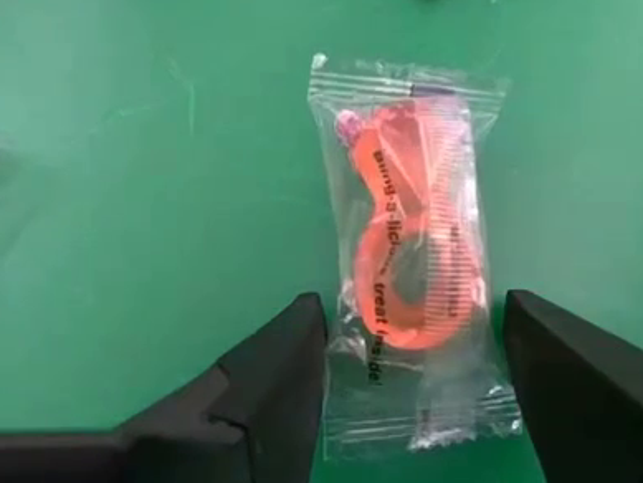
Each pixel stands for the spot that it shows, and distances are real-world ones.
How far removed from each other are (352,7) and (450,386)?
9.2cm

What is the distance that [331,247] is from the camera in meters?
0.12

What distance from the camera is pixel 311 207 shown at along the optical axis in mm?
119

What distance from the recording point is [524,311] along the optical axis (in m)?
0.09

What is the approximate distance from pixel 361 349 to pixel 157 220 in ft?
0.17

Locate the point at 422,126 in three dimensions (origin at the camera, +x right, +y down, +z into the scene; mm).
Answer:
(21, -24, 109)

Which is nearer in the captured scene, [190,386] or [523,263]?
[190,386]

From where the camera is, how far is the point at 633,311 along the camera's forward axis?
0.11m

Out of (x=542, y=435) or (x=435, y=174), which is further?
(x=435, y=174)

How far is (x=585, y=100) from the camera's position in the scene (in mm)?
120

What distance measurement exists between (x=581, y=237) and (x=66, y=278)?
112 millimetres

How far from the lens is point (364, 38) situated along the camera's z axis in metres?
0.13

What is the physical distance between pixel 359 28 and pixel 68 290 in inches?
3.52

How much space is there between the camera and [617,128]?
0.12 meters

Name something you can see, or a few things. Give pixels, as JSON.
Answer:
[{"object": "clear-wrapped orange candy", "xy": [410, 252]}]

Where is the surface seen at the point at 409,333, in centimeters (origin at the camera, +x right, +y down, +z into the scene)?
(1.7, 1.8, 10.5)

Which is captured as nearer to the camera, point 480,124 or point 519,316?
point 519,316

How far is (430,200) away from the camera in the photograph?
0.349 feet
